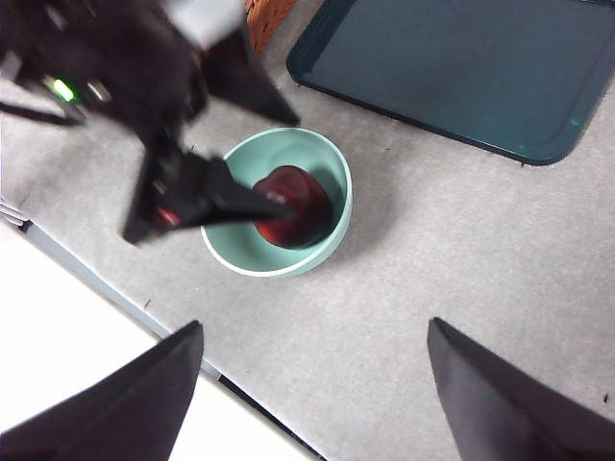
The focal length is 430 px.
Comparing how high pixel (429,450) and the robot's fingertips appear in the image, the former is lower.
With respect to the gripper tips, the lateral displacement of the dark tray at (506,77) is 154 mm right.
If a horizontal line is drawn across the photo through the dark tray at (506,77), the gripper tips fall below it.
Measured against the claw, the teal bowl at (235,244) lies left.
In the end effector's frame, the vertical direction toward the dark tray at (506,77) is up.
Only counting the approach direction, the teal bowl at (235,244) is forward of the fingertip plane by 200 mm.
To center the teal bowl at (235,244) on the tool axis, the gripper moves 61 mm left and 58 mm down.
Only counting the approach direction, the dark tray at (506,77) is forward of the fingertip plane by 267 mm.
